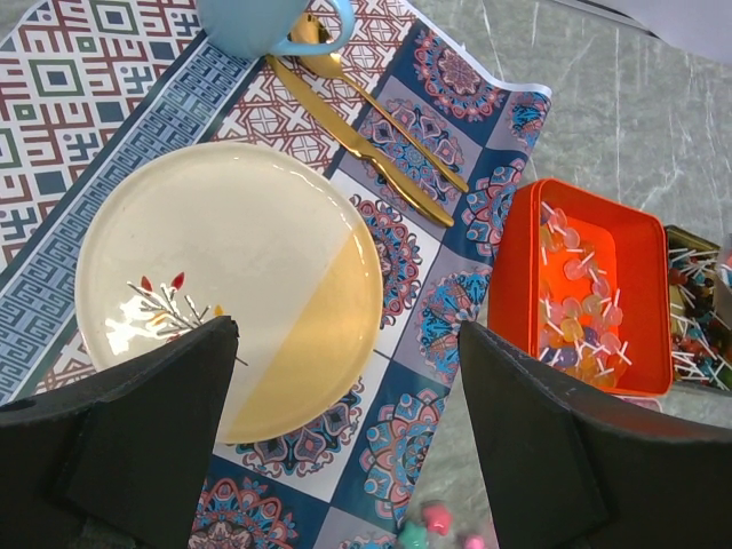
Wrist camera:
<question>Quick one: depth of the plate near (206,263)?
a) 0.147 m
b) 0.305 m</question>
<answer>b) 0.305 m</answer>
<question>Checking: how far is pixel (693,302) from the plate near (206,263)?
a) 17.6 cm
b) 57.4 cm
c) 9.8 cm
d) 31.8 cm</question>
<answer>b) 57.4 cm</answer>
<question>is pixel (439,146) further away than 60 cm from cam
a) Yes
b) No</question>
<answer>b) No</answer>
